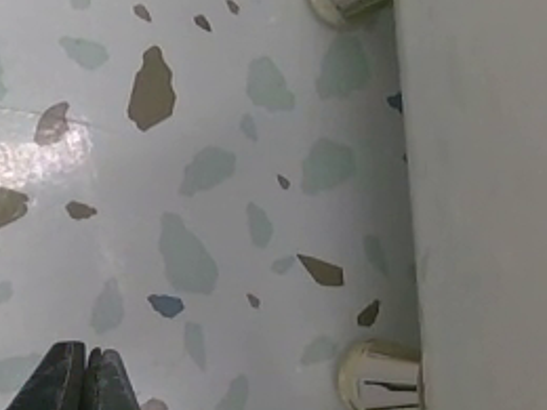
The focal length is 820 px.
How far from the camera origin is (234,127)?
25.4cm

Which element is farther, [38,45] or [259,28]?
[259,28]

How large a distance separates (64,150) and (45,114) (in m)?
0.01

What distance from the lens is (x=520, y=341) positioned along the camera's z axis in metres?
0.17

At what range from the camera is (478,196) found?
181mm

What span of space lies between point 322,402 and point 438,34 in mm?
126

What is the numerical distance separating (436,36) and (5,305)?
12.9 cm

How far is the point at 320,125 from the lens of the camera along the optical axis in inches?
10.60

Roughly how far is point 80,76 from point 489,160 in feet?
0.38

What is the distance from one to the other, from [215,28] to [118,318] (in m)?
0.09

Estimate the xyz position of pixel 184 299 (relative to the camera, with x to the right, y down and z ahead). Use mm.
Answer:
(-27, 28, 243)

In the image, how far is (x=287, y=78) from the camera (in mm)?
264

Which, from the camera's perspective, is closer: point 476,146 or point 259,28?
point 476,146

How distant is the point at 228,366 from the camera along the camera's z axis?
0.25 metres

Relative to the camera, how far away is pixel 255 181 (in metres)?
0.26

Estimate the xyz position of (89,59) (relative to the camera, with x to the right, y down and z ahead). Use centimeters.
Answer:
(-5.3, -4.2, 23.3)

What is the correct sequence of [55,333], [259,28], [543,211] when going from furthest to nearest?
[259,28], [55,333], [543,211]

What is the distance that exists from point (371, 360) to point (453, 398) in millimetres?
65

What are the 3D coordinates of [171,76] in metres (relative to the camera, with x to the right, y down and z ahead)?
(-0.031, -0.038, 0.245)

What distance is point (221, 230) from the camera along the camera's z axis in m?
0.25

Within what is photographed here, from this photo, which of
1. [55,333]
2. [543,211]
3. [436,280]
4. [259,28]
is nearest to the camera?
[543,211]

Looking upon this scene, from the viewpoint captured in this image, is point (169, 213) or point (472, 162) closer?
point (472, 162)

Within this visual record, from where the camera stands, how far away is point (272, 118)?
26.1 cm
